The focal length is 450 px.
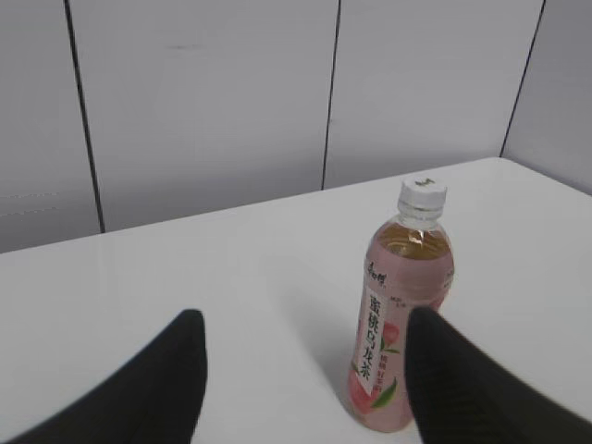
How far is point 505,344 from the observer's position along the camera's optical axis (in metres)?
0.484

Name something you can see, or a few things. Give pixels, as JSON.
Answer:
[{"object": "bottle", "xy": [400, 324]}]

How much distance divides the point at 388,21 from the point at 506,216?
374mm

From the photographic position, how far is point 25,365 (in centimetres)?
42.6

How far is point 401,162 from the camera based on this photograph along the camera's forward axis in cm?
92.7

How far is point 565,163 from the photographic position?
87.3 cm

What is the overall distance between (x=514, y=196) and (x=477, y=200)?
73 mm

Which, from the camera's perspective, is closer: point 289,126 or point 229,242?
point 229,242

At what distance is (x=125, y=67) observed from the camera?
0.629 metres

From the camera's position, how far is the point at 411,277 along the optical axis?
0.311 metres

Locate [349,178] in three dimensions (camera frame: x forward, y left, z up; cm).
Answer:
(89.4, -10.5, 5.7)

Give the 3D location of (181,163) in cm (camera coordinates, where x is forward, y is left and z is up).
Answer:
(72.4, 18.2, 6.9)

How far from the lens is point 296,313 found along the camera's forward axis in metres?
0.509

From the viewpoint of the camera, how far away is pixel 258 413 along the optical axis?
0.392 metres

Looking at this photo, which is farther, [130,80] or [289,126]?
[289,126]

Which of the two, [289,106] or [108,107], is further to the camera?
[289,106]

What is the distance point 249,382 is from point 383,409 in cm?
12.5
